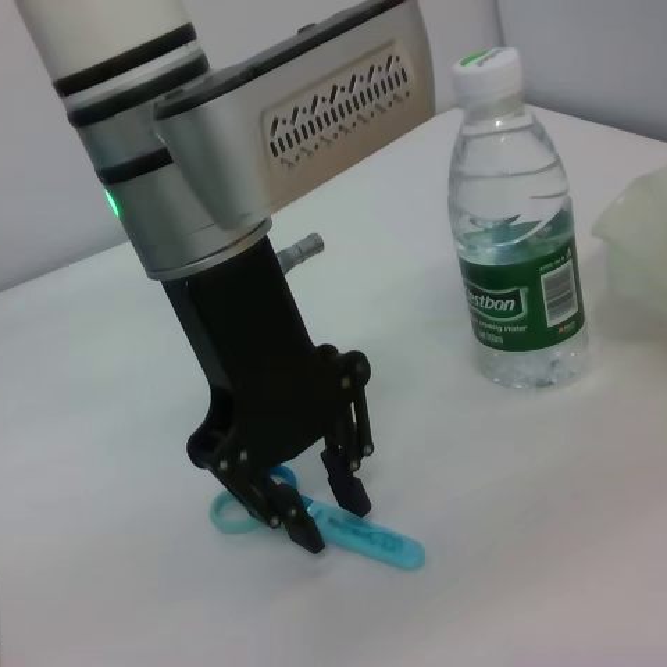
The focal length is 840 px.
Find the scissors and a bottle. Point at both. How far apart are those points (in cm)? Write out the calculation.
Scissors: at (341, 528), depth ≈ 40.9 cm
Bottle: at (507, 181), depth ≈ 41.2 cm
Gap across the image ≈ 18.8 cm
Depth gap = 41.2 - 40.9 = 0.3 cm
Straight-line distance = √(gap across the image² + depth gap²) = √(18.8² + 0.3²) = 18.8 cm
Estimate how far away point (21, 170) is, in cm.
82.9
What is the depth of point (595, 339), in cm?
49.1
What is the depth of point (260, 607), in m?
0.392
